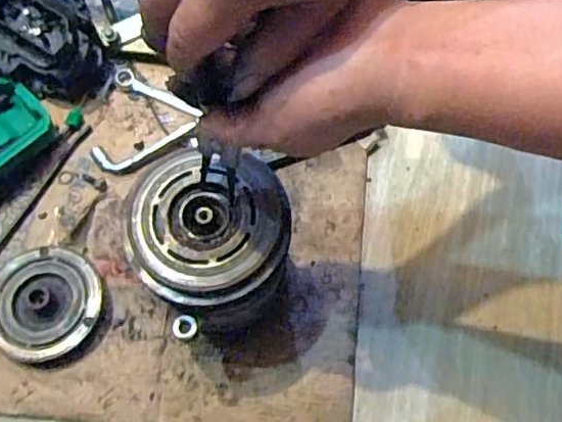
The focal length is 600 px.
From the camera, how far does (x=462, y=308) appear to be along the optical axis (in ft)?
1.828

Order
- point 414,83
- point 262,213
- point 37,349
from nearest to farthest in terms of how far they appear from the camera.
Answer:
point 414,83 → point 262,213 → point 37,349

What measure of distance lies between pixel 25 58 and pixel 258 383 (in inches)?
15.34

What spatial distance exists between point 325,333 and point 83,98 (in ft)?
1.150

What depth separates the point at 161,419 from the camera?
52.6 cm

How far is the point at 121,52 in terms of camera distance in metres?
0.641

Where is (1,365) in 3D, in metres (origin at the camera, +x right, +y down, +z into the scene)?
(-0.254, 0.140, 0.546)

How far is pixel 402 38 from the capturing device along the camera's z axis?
0.888 feet

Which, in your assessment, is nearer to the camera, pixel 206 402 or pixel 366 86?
pixel 366 86

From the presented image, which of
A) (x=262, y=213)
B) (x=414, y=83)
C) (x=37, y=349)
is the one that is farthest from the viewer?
(x=37, y=349)

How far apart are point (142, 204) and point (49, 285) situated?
0.198 m

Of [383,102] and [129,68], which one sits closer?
[383,102]

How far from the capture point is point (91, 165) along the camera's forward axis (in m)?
0.605

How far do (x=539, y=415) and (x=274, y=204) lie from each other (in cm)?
31.3

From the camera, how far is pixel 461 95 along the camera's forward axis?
0.859 ft

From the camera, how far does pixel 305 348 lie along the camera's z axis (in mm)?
540

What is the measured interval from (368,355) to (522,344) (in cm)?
14.3

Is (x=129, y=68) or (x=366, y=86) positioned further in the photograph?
(x=129, y=68)

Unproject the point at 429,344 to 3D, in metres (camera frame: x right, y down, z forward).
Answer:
(0.135, 0.122, 0.543)

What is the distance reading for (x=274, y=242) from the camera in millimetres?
404

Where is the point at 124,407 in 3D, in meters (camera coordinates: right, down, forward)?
(-0.138, 0.173, 0.529)

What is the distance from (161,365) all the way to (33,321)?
4.77 inches

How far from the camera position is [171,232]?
0.408 metres
